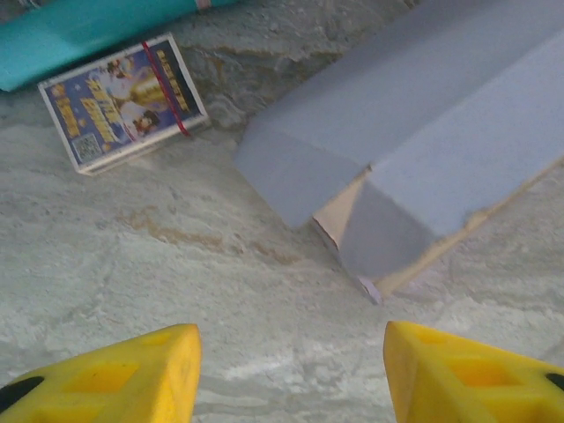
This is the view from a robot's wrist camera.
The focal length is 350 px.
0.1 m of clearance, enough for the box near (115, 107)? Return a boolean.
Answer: True
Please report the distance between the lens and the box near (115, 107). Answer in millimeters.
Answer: Somewhere near 213 mm.
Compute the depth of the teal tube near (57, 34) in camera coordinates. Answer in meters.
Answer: Roughly 0.200 m from the viewpoint.
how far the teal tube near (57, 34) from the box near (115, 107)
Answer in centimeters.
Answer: I'd say 5.0 cm.
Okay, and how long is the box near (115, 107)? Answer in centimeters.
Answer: Roughly 8.8 cm at its longest.
